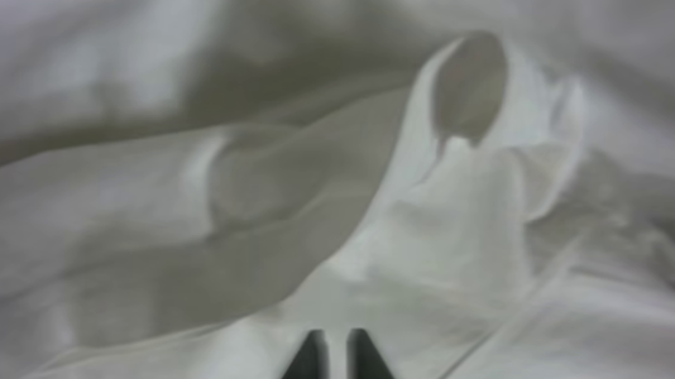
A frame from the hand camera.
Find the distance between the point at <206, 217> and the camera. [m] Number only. 0.130
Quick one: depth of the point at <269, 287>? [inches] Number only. 5.5
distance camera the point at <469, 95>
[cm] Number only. 12.7
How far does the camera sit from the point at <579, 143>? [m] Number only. 0.135
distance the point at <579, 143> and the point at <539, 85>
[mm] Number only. 25
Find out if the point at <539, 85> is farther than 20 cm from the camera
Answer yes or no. No
